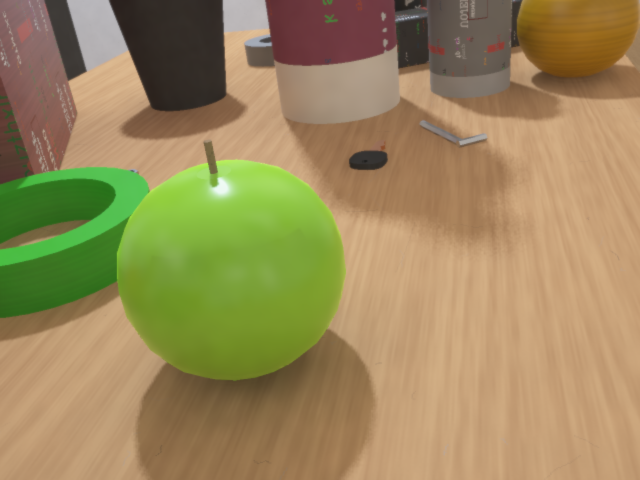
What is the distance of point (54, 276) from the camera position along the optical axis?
0.888 feet

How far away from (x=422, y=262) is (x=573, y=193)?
0.306 feet

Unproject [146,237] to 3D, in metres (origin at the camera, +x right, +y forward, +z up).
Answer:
(-0.050, 0.190, 0.001)

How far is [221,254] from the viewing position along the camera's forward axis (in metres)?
0.181

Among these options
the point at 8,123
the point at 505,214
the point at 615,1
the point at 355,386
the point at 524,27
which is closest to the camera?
the point at 355,386

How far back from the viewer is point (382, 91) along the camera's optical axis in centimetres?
45.1

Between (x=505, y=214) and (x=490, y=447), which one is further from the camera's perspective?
(x=505, y=214)

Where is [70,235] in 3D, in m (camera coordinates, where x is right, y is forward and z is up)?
(-0.106, 0.280, 0.002)

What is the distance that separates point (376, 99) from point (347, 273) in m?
0.210

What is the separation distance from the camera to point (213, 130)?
467 mm

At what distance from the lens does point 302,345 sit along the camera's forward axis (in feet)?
0.658

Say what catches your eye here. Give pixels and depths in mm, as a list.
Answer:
- hex key (453, 137): 387 mm

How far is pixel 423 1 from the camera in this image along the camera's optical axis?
1.966 feet

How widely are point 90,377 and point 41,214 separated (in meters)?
0.149

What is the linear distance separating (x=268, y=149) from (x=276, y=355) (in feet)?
0.794

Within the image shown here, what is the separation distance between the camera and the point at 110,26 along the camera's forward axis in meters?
2.977

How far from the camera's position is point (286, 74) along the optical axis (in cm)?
45.1

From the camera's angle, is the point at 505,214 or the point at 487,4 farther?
the point at 487,4
